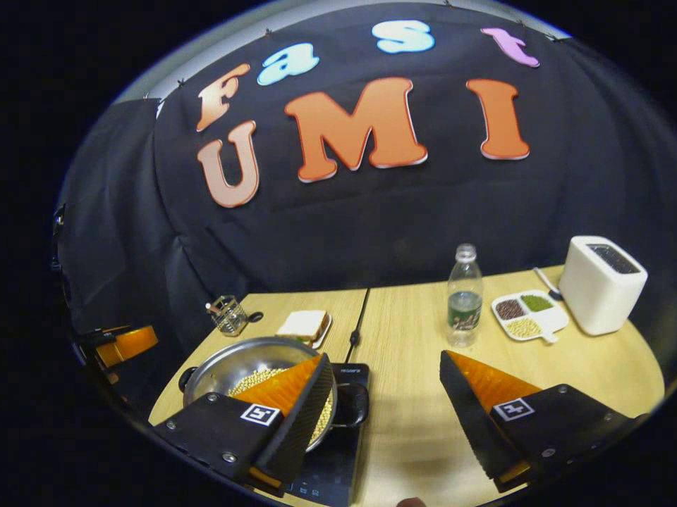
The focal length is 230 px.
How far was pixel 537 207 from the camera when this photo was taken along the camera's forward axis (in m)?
0.462

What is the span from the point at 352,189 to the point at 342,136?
6.64 inches

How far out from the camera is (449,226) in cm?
57.5

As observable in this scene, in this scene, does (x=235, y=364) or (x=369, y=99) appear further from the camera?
(x=369, y=99)

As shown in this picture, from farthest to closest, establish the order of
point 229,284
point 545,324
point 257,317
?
point 229,284
point 257,317
point 545,324

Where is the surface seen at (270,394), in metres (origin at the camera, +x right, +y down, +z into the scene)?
(-0.040, 0.081, 0.092)

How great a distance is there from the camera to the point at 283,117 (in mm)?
542

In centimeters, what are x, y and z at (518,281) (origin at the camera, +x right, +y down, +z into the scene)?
(46.9, 8.3, 45.4)

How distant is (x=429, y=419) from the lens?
0.226 m

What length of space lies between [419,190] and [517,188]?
0.972ft

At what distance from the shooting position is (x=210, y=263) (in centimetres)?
82.6

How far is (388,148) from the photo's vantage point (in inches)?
20.41

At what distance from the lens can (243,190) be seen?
68.3cm

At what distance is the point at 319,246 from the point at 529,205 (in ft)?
2.189

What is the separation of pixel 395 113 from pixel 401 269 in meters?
0.517

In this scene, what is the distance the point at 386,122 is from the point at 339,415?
692mm

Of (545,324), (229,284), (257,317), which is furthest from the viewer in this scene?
(229,284)

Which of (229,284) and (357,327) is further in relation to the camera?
(229,284)

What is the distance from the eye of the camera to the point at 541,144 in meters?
0.370

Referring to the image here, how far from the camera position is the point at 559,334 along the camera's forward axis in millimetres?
246

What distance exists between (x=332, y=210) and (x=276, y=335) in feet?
1.333

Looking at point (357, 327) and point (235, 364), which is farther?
point (357, 327)

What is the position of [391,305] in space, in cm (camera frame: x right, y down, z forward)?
(13.1, 15.1, 54.3)
